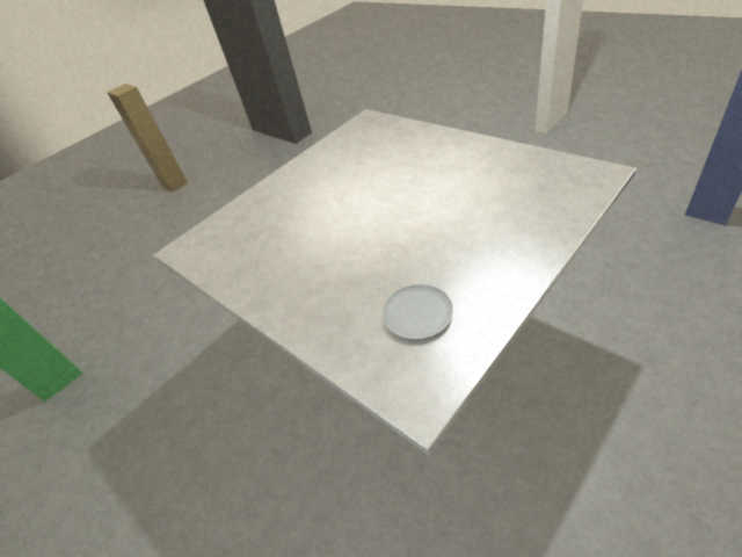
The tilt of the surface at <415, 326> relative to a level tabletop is 0°.
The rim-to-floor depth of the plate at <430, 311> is 0.01m.
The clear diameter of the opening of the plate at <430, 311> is 0.18m.
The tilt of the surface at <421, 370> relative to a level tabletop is 0°.
